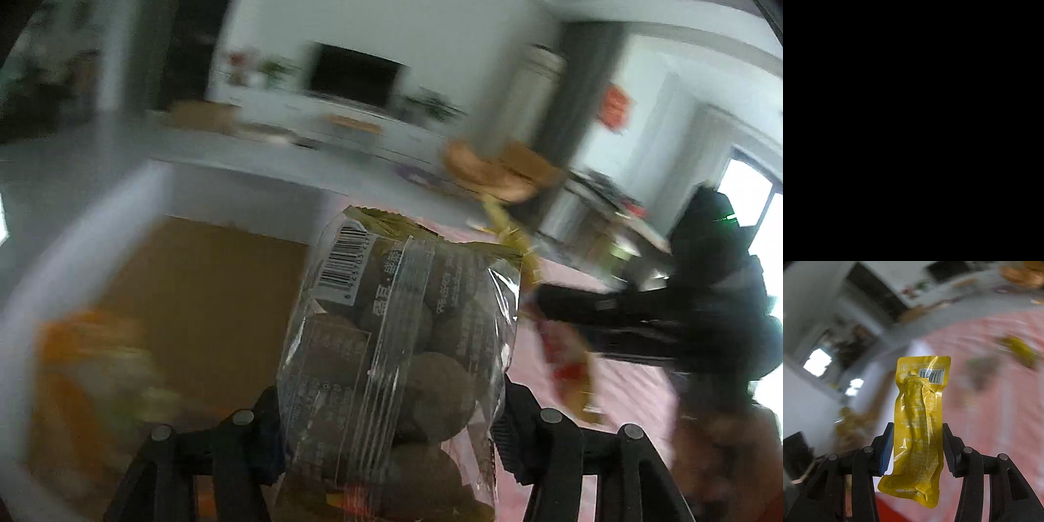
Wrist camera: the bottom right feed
How distant is the red-and-white striped table seen at (1018, 411) from the spot at (925, 326) in metres?
about 2.27 meters
I need to know which is nearer the camera, the red-and-white striped table seen at (1018, 411) or the long yellow vacuum pouch seen at (920, 421).
the long yellow vacuum pouch
Going by depth from the camera, is the spot at (890, 434) the nearer one relative to the spot at (872, 312)?
yes
hey which is further back, the spot at (864, 326) or the spot at (1004, 431)
the spot at (864, 326)
